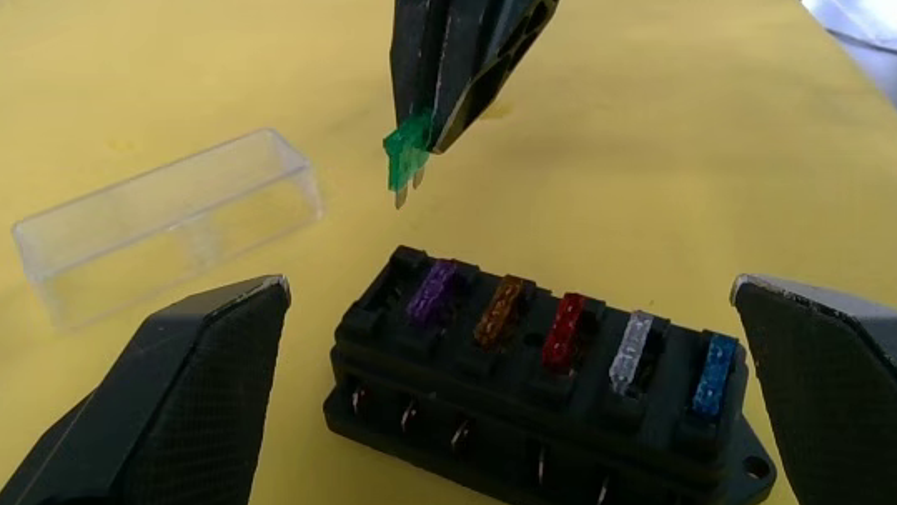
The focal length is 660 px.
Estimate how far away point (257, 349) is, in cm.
8.9
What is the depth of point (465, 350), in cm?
15.3
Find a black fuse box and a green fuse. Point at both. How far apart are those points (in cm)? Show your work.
Black fuse box: pixel (510, 397), depth ≈ 14.7 cm
Green fuse: pixel (406, 145), depth ≈ 13.9 cm
Offset in the image plane ≈ 5.9 cm
Depth offset = 14.7 - 13.9 = 0.8 cm
Straight-line distance = sqrt(offset in the image plane^2 + depth offset^2) = sqrt(5.9^2 + 0.8^2) = 6.0 cm
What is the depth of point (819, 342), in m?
0.079
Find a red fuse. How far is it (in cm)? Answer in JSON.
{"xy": [558, 350], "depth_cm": 14.8}
